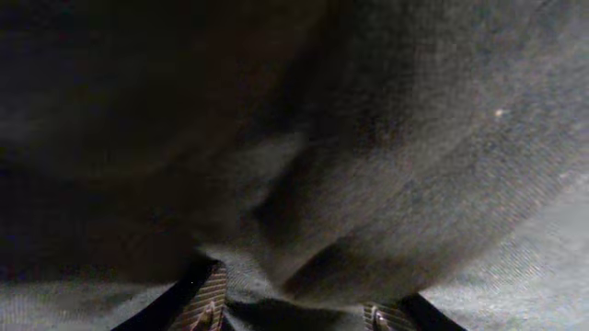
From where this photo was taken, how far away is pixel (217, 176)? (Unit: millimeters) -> Looks like 74mm.
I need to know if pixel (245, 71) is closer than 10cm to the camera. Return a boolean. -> true
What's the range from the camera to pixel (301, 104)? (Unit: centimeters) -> Estimated at 6.5cm.
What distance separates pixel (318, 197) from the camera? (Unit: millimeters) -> Around 76mm.
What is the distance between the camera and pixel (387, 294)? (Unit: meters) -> Depth: 0.073m.
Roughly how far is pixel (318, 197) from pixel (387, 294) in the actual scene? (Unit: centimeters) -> Approximately 2.9cm.
